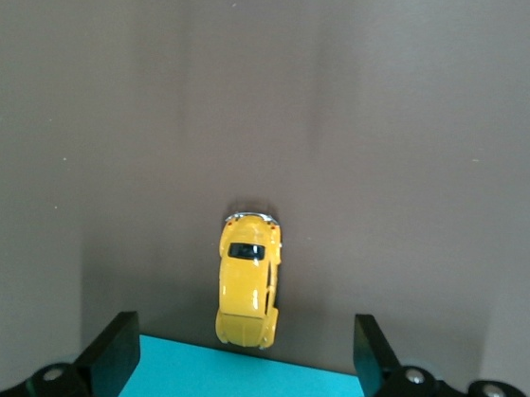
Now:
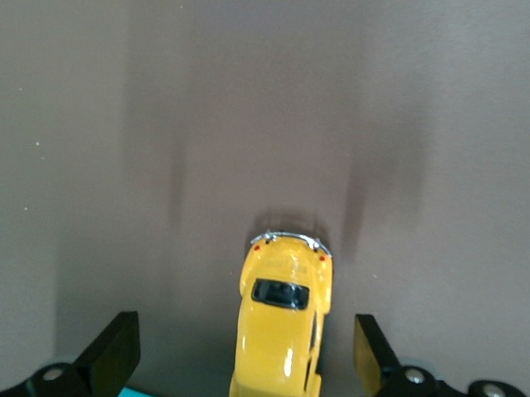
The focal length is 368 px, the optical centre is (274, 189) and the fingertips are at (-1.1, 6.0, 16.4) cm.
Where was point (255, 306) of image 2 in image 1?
[230, 261]
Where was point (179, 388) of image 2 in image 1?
[181, 330]
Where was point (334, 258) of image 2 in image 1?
[281, 227]
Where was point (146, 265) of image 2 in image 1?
[150, 243]
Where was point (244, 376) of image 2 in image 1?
[225, 308]
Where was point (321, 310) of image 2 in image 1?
[274, 261]
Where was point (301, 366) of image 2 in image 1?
[262, 296]
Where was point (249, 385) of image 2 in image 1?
[229, 312]
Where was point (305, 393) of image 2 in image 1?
[266, 317]
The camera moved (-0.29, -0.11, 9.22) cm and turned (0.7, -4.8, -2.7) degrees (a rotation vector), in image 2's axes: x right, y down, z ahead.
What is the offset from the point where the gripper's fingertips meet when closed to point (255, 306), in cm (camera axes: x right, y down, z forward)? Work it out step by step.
In image 1: (230, 261)
Lens distortion: small
With the camera's turn undone = (230, 261) rotated by (-0.7, 4.8, 2.7) degrees = (258, 264)
Parallax in y = 264 - 306 = -42 px
Pixels from centre = 264 - 189 = 75 px
Depth = (focal length · move down - pixels from centre · move ahead) / parallax = (368 · (-0.11) - 75 · 9.22) / (-42) = (-40.48 - 691.5) / (-42) = -731.98 / (-42) = 17.4 cm
Right of the camera = (x - centre x) · depth / focal length = (255 - 274) · 17.4 / 368 = -0.9 cm
Down from the camera = (y - centre y) · depth / focal length = (306 - 189) · 17.4 / 368 = 5.5 cm
From the fingertips = (right, down, depth) - fingertips = (-0.9, 5.5, 17.4) - (-1.1, 6.0, 16.4) = (0.2, -0.5, 1.0) cm
Between the fingers? maybe
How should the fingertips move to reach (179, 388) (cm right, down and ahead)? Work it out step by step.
In image 1: (181, 330)
Lens distortion: small
With the camera's turn undone = (181, 330) rotated by (-0.7, 4.8, 2.7) degrees = (206, 329)
Parallax in y = 329 - 388 = -59 px
Pixels from centre = 329 - 189 = 140 px
Depth = (focal length · move down - pixels from centre · move ahead) / parallax = (368 · (-0.11) - 140 · 9.22) / (-59) = (-40.48 - 1290.8) / (-59) = -1331.28 / (-59) = 22.6 cm
Right of the camera ≈ -5.9 cm
Down from the camera ≈ 12.5 cm
From the fingertips = (right, down, depth) - fingertips = (-5.9, 12.5, 22.6) - (-1.1, 6.0, 16.4) = (-4.8, 6.5, 6.2) cm
Between the fingers? no
